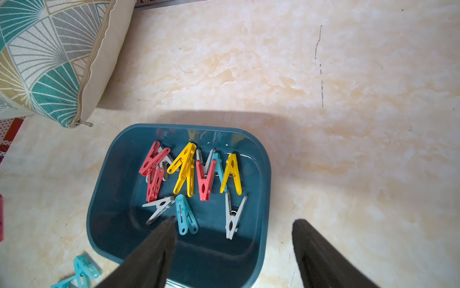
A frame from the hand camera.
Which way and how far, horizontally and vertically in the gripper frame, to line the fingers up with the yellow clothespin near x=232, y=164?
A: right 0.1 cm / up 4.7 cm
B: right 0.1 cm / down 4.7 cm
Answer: B
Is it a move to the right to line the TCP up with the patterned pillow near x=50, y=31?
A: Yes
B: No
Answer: B
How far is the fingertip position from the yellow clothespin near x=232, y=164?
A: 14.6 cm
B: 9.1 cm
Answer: A
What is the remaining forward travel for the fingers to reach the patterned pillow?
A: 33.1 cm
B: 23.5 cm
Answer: B
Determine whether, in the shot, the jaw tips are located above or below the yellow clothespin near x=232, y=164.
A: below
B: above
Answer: A
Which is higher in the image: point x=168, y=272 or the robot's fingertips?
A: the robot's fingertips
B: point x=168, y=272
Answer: A
